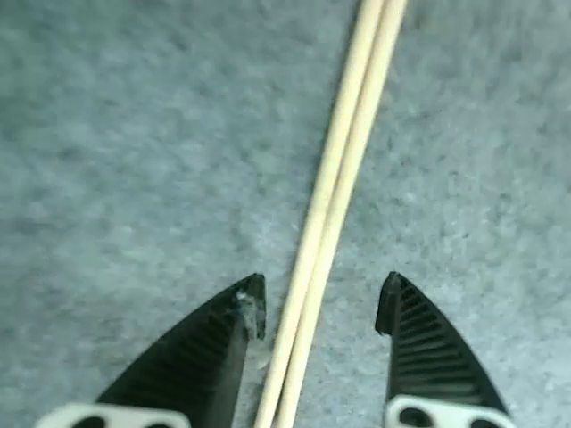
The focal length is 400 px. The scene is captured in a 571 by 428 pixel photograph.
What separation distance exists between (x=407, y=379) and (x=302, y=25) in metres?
0.107

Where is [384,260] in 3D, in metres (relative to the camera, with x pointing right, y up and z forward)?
(0.034, -0.018, 0.153)

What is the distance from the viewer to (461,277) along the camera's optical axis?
15.7 centimetres

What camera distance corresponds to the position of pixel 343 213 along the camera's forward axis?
14.7 centimetres

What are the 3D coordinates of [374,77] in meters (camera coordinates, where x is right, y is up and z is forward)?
(0.027, 0.046, 0.136)

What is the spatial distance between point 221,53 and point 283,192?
5.0cm

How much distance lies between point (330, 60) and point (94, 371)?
0.475ft

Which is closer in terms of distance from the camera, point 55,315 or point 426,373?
point 426,373

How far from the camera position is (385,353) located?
0.533 feet

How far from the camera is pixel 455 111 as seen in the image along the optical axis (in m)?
0.141

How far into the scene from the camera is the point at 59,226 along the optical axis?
0.465 feet

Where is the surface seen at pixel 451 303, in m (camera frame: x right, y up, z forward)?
(0.062, -0.035, 0.159)

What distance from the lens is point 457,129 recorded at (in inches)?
5.63

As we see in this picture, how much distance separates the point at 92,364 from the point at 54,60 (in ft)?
0.361

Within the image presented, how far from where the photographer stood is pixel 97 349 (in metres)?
0.154

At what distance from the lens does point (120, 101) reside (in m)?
0.131

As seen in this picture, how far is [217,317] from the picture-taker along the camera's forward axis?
0.348 feet

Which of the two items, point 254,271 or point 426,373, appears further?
point 254,271

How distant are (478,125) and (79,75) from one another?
135 millimetres

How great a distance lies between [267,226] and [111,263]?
5.8 cm

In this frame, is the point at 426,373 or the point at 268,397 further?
the point at 268,397
